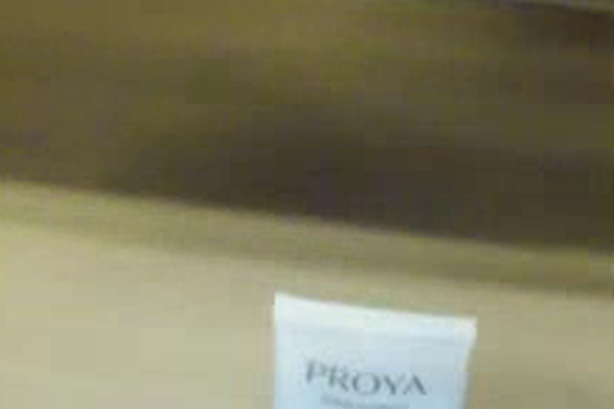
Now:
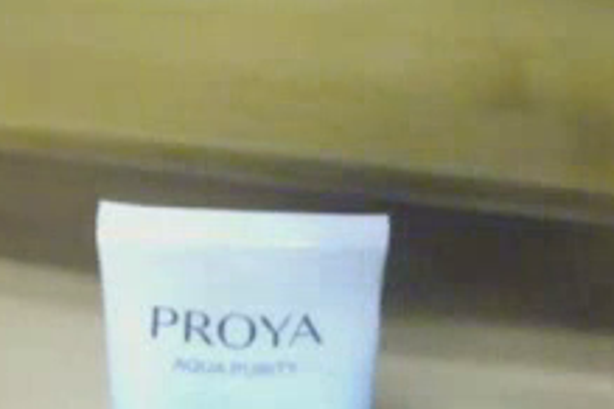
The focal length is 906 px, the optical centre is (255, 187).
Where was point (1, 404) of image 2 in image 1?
[7, 352]
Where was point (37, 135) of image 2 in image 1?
out of view
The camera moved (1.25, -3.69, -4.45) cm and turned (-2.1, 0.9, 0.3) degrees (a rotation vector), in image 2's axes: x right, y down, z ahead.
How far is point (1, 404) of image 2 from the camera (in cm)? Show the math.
Same point in image 1: (7, 352)
Lens distortion: too large to triangulate
Depth by eye: about 26.3 cm
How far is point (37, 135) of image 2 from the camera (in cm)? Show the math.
Same point in image 1: out of view, so can't triangulate
Depth by eye: about 17.4 cm
